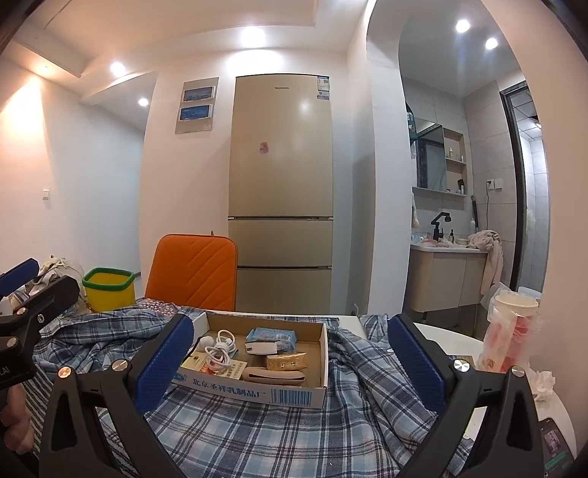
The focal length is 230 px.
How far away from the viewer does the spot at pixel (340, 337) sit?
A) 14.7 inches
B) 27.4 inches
A
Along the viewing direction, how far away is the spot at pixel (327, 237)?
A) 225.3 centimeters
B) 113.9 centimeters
B
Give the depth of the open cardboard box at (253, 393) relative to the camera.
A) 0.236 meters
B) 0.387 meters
A
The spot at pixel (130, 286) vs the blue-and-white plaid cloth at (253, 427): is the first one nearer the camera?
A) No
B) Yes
A
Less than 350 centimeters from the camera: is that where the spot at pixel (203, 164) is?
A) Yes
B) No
A
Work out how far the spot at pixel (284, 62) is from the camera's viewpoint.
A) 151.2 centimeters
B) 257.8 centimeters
A
